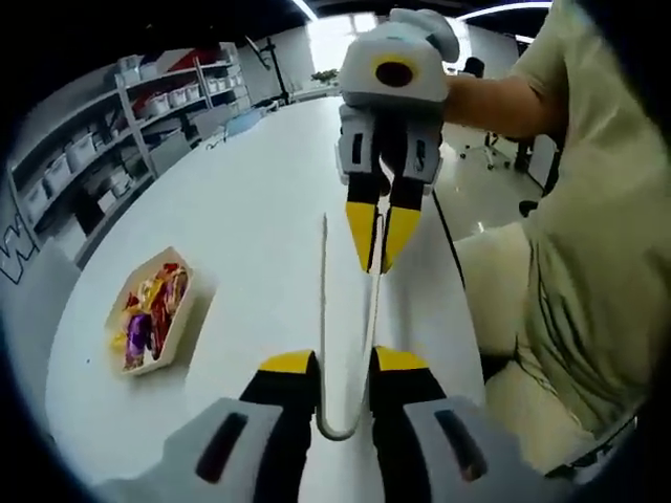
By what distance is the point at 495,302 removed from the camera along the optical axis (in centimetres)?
24.6

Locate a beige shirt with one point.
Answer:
[598, 240]

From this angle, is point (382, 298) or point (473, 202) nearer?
point (382, 298)

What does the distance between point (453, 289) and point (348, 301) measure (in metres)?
0.101

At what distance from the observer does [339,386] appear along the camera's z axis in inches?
5.84

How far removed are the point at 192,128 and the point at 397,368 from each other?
3729 millimetres

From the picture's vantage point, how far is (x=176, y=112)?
1959 mm

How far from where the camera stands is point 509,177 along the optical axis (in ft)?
5.133

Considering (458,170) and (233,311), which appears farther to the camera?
(458,170)

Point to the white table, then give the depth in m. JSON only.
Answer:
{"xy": [240, 189], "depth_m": 0.417}

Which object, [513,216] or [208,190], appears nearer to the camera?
[208,190]

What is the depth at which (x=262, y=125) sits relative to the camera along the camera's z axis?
96.3cm

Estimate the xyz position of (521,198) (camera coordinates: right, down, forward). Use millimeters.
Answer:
(1511, -449, 1341)

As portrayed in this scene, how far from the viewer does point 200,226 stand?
347mm

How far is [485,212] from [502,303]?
137.7cm

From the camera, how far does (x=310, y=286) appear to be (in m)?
0.220

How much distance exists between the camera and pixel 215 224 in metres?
0.340

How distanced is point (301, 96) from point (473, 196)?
2546mm

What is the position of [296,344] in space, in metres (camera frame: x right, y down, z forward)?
(-0.038, 0.080, 0.179)
